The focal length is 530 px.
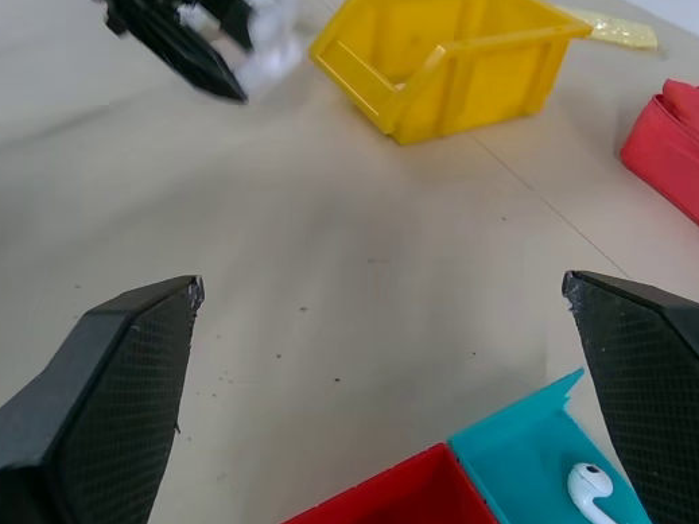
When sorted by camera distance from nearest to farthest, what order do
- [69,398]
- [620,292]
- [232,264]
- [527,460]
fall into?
1. [69,398]
2. [620,292]
3. [527,460]
4. [232,264]

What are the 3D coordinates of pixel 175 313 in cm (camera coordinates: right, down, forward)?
(-2.9, 0.8, 8.9)

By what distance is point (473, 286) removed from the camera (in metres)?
0.313

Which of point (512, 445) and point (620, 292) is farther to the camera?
point (512, 445)

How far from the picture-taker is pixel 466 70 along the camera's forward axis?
377mm

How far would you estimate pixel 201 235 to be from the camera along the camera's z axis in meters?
0.322

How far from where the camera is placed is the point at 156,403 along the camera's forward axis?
80mm

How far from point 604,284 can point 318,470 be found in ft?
0.558

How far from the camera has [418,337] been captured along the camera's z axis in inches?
11.18

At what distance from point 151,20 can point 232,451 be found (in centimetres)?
23.1

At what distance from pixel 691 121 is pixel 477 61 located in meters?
0.162

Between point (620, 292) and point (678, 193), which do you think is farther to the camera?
point (678, 193)

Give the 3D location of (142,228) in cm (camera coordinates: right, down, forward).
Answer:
(-12.4, -2.0, 32.2)

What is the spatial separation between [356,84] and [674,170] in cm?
24.2

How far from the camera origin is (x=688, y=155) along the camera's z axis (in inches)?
14.70

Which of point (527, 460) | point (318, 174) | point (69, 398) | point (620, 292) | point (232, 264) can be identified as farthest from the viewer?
point (318, 174)

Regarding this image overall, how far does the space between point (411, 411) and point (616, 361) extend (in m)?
0.176

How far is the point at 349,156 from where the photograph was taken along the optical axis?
391mm

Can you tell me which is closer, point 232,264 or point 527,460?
point 527,460

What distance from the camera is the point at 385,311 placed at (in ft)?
0.966

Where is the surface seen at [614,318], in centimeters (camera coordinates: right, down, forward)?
(4.2, 0.9, 8.5)

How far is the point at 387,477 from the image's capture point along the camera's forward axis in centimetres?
20.3
